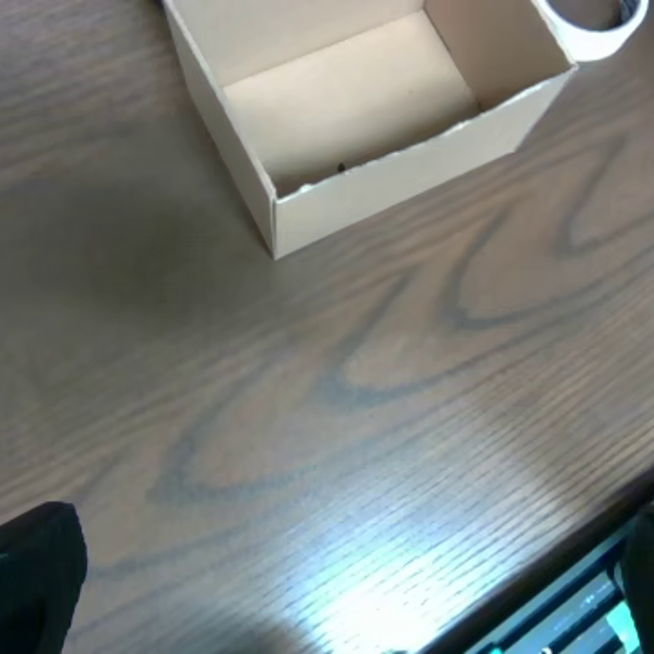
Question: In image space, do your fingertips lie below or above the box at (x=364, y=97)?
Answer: Below

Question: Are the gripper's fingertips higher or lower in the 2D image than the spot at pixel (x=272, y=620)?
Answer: Higher

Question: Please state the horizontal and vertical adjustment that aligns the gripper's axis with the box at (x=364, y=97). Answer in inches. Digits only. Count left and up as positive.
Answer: (-0.3, +1.4)

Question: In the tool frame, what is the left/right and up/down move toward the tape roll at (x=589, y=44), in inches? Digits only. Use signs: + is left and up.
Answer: (-6.8, +2.8)

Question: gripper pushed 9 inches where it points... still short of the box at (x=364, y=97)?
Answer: Yes

